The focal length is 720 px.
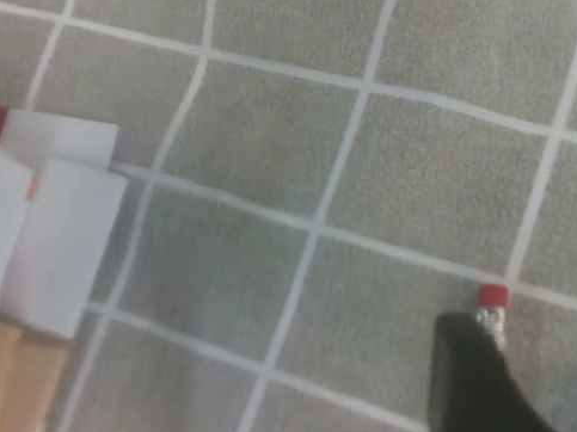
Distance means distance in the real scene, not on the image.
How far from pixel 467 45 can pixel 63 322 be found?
0.419ft

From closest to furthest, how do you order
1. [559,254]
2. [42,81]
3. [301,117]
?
[559,254] < [301,117] < [42,81]

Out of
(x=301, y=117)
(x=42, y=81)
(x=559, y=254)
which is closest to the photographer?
(x=559, y=254)

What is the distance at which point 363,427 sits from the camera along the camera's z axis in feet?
0.562

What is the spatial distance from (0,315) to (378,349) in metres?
0.100

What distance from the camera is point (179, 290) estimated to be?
7.45 inches

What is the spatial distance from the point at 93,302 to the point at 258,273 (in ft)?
0.153

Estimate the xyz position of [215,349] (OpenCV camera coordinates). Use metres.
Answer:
(-0.019, 0.034, 0.183)

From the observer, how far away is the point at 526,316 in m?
0.169

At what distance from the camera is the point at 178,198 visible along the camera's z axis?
19.6 centimetres

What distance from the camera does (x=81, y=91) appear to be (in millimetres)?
212

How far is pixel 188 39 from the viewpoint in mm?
207

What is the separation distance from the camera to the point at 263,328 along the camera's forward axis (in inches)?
7.16

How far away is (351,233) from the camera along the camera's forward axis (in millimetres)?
183

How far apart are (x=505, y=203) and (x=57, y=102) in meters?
0.129

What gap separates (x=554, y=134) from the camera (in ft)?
0.582

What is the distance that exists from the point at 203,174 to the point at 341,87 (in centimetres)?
4.4

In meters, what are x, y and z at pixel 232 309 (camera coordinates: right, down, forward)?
(-0.014, 0.024, 0.185)

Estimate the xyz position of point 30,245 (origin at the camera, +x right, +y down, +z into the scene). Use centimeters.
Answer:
(-7.1, 0.8, 19.7)

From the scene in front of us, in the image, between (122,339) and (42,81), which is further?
(42,81)

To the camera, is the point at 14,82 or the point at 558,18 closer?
the point at 558,18

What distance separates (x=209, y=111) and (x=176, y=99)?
0.43 inches
